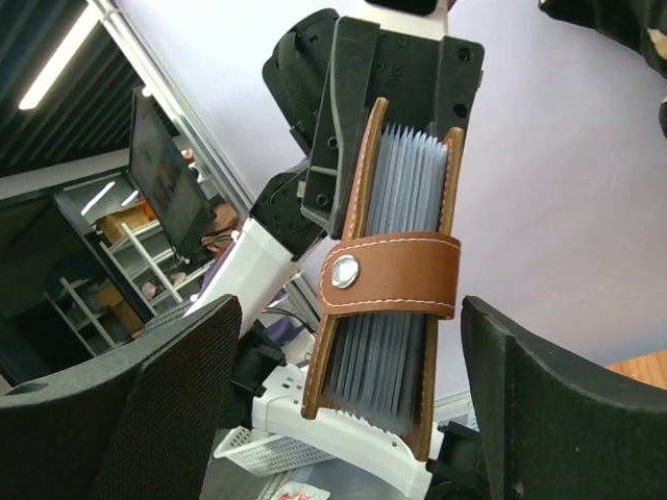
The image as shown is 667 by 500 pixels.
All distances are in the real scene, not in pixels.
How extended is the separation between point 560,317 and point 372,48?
0.576 m

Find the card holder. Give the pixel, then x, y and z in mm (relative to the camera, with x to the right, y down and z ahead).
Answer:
(389, 344), at (17, 28, 131)

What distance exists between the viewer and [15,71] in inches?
117.23

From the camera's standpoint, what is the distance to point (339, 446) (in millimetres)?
449

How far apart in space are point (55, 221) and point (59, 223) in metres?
0.045

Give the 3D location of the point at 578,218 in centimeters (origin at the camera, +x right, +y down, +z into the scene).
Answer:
(33.6, -4.3, 58.6)

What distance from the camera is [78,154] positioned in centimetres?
441.5

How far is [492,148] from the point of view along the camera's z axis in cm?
60.1

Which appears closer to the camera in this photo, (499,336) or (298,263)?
(499,336)

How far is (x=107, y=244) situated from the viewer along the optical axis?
14.394 ft

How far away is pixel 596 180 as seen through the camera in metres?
0.559

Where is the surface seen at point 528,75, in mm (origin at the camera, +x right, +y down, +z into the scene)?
(248, -222, 547)

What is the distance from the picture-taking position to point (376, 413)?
12.9 cm

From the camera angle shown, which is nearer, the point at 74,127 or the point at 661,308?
the point at 661,308

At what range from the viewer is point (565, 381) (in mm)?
75

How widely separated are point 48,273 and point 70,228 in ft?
1.515

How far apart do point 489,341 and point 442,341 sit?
0.667 metres

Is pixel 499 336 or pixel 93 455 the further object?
pixel 499 336
